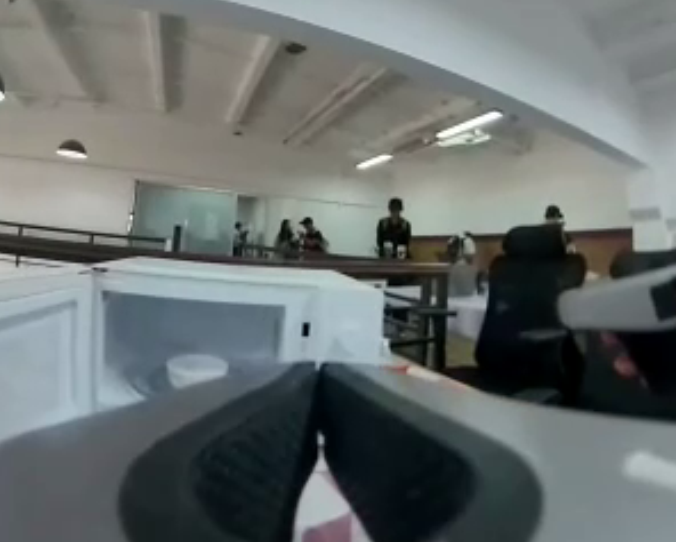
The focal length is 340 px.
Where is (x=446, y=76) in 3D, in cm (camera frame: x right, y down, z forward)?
(69.3, -115.8, 185.5)

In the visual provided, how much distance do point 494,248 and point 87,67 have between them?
682.0 cm

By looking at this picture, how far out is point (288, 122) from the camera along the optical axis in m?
5.553

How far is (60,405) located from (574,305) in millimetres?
578

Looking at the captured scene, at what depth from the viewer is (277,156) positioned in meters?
5.719

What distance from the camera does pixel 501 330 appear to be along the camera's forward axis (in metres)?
1.596

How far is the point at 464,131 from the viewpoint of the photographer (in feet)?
15.368

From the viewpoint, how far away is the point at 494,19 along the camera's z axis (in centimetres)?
199.1

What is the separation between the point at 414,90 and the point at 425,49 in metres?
2.922

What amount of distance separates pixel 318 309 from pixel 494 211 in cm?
540.3

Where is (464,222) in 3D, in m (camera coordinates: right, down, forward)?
(2.086, -0.735, 5.515)

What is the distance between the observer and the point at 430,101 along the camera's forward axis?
181.68 inches

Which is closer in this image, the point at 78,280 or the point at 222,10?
the point at 78,280

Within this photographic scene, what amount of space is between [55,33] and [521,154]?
6.819 meters

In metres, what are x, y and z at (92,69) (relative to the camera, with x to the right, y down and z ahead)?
(-3.743, -2.905, 3.862)

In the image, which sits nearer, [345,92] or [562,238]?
[562,238]

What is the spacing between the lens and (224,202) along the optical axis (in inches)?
216.40

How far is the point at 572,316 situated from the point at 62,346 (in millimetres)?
547

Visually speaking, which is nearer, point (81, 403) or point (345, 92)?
point (81, 403)

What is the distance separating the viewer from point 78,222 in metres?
4.498

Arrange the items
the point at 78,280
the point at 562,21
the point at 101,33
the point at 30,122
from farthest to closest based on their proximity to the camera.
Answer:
the point at 30,122
the point at 101,33
the point at 562,21
the point at 78,280

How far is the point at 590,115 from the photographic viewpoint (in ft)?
8.487

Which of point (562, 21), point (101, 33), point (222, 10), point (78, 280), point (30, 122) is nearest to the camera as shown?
point (78, 280)
